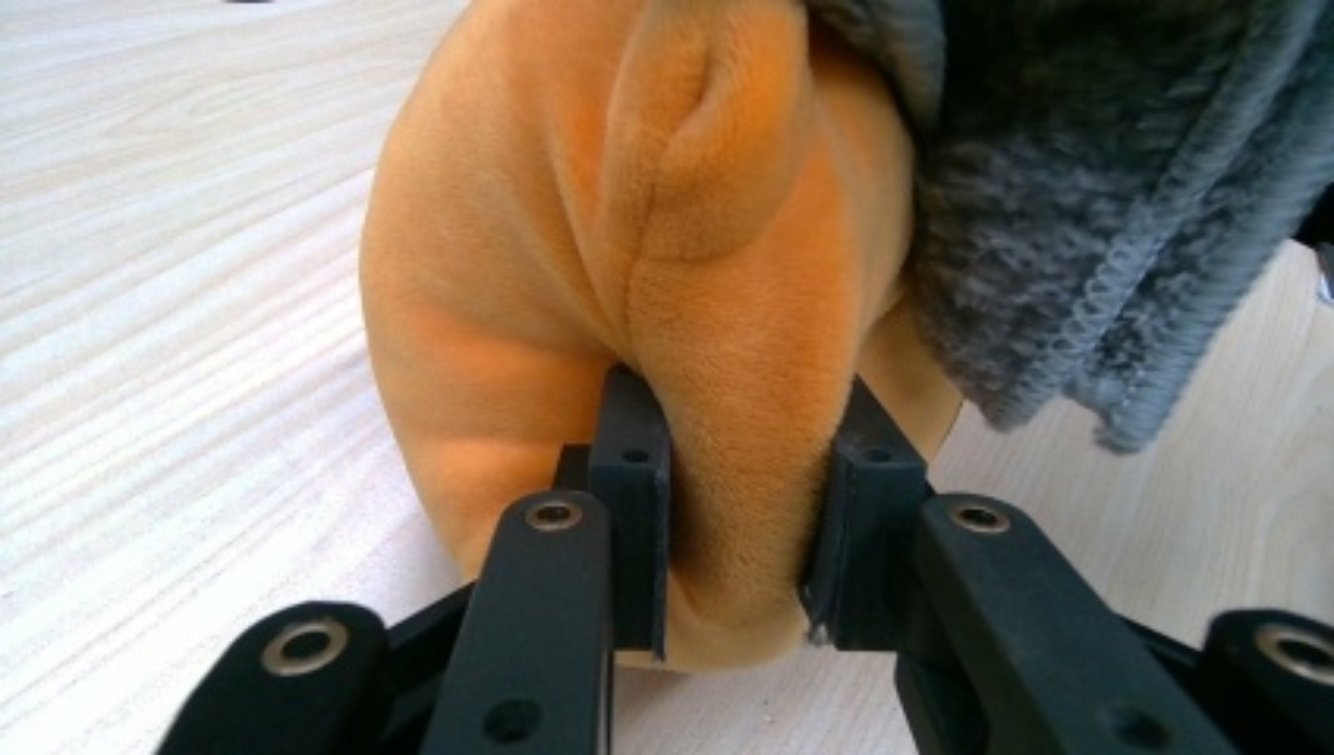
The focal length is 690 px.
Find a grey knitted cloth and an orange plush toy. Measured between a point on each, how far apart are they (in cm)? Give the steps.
Grey knitted cloth: pixel (1124, 117), depth ~ 9.3 cm
Orange plush toy: pixel (640, 202), depth ~ 7.1 cm
Offset across the image ~ 6.8 cm
Depth offset = 9.3 - 7.1 = 2.2 cm
Total distance = sqrt(offset across the image**2 + depth offset**2) = sqrt(6.8**2 + 2.2**2) = 7.1 cm
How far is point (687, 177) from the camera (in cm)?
6.8
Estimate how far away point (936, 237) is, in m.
0.11
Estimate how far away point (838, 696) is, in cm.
15.3
